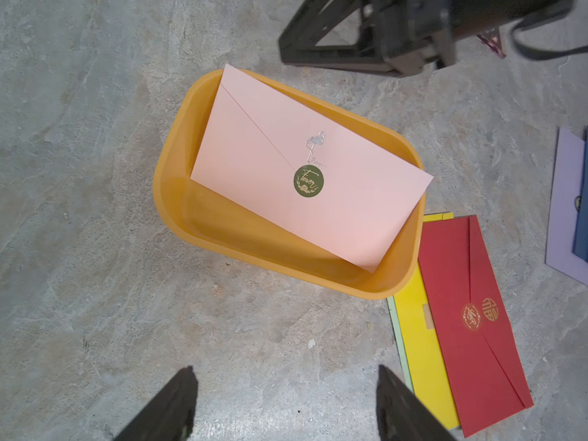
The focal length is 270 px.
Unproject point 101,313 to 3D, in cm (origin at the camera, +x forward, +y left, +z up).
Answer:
(23.6, 17.5, -7.9)

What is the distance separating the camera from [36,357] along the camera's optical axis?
21.9cm

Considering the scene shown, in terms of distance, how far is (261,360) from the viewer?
10.17 inches

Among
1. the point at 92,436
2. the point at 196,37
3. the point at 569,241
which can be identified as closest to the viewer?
the point at 92,436

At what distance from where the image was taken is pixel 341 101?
341 mm

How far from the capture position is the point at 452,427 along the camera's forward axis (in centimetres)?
28.9

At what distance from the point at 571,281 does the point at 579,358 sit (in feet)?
0.298

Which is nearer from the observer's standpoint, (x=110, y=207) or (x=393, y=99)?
(x=110, y=207)

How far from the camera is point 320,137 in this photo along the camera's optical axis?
0.834 ft

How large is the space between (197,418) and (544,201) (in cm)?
50.5

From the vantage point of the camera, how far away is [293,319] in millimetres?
273

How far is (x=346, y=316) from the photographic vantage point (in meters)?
0.287

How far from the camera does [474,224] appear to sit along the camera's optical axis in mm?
350

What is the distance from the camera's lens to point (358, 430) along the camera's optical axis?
266 mm

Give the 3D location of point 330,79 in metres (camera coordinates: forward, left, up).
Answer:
(0.344, -0.046, 0.168)

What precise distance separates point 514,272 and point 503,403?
0.480ft

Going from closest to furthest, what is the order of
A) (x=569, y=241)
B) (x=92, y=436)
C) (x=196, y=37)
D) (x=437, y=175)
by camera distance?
(x=92, y=436), (x=196, y=37), (x=437, y=175), (x=569, y=241)

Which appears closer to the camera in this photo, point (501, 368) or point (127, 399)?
point (127, 399)

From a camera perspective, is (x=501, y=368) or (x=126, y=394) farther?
(x=501, y=368)

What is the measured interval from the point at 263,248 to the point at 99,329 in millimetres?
162

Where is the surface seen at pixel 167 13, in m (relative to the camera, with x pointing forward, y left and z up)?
(0.312, 0.149, 0.227)

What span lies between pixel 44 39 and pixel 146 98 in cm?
11.5

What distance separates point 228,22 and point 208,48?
0.045 metres
